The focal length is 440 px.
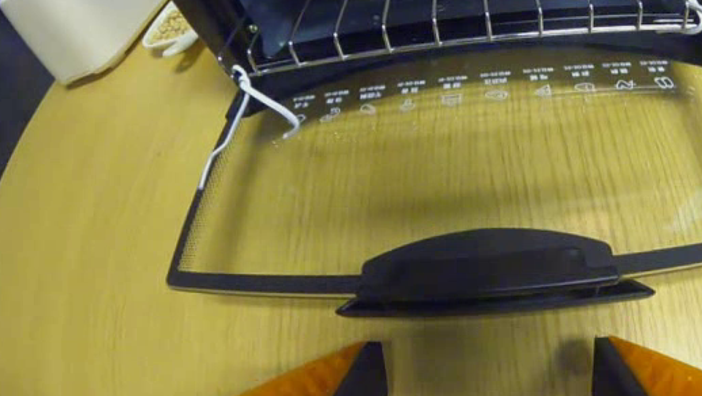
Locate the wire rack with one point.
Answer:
(479, 18)

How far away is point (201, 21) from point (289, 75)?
0.062 meters

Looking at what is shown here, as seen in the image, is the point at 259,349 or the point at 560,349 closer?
the point at 560,349

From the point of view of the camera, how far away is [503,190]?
0.200 m

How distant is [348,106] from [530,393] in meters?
0.205

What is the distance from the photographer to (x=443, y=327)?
178 millimetres

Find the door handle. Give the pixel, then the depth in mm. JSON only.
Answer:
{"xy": [492, 270], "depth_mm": 137}

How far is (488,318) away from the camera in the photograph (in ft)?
0.564

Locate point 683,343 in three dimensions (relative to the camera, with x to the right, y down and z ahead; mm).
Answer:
(125, 71, 131)

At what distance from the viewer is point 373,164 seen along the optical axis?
9.30 inches

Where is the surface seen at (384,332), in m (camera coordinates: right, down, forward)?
(0.012, 0.067, 0.186)

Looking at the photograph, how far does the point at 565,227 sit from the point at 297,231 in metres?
0.132

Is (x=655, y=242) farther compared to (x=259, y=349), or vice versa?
(x=259, y=349)

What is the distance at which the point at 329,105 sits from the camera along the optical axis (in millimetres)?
274

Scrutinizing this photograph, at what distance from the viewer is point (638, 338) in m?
0.141

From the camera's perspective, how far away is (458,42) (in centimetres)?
18.4

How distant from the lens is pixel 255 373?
0.647ft

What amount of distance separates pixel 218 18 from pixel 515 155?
0.179 m

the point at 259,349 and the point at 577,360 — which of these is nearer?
the point at 577,360
